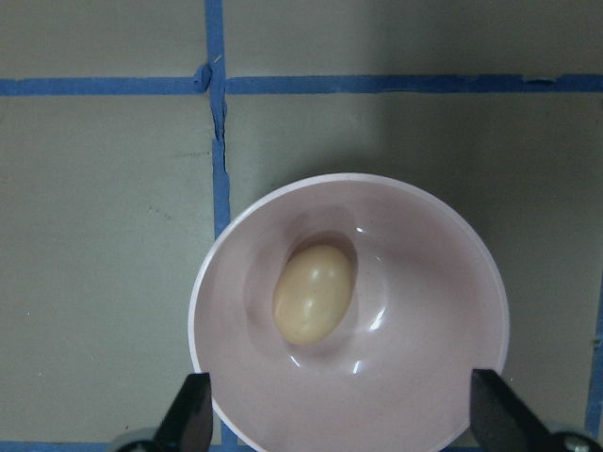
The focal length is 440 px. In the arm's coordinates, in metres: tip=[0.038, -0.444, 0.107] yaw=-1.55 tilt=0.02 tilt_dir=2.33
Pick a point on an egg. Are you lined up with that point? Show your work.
Egg: at (315, 284)
Where the gripper would land: (329, 313)
Gap right in the picture ≈ -0.008 m
Gap up in the picture ≈ 0.015 m
Picture right, in the arm's axes = (cos(yaw), sin(yaw)) = (cos(-1.55), sin(-1.55)) = (0.021, -1.000)
Picture up, in the arm's axes = (-sin(yaw), cos(yaw)) = (1.000, 0.021)
Move = gap right × picture right + gap up × picture up = -0.008 × (0.021, -1.000) + 0.015 × (1.000, 0.021) = (0.015, 0.008) m
Goal = tip + move = (0.038, -0.444) + (0.015, 0.008) = (0.053, -0.436) m
Distance to move = √(0.015² + 0.008²) = 0.017 m
Lined up (within 0.02 m)? 0.017 < 0.02, so yes
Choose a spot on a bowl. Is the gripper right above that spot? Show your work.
Bowl: at (382, 385)
Where the gripper would land: (329, 313)
Gap right in the picture ≈ 0.030 m
Gap up in the picture ≈ -0.047 m
Picture right, in the arm's axes = (cos(yaw), sin(yaw)) = (cos(-1.55), sin(-1.55)) = (0.021, -1.000)
Picture up, in the arm's axes = (-sin(yaw), cos(yaw)) = (1.000, 0.021)
Move = gap right × picture right + gap up × picture up = 0.030 × (0.021, -1.000) + (-0.047) × (1.000, 0.021) = (-0.046, -0.031) m
Goal = tip + move = (0.038, -0.444) + (-0.046, -0.031) = (-0.008, -0.475) m
Distance to move = √((-0.046)² + (-0.031)²) = 0.055 m
Lined up (within 0.02 m)? 0.055 ≥ 0.02, so no
